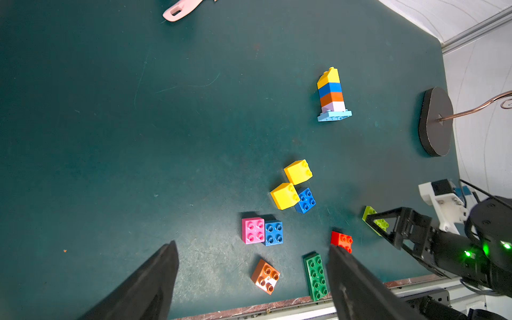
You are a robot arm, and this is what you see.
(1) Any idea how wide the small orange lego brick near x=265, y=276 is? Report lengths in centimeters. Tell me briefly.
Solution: Approximately 3.7 centimeters.
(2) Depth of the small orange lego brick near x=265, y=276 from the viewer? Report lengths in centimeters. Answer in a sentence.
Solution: I'd say 26.8 centimeters.
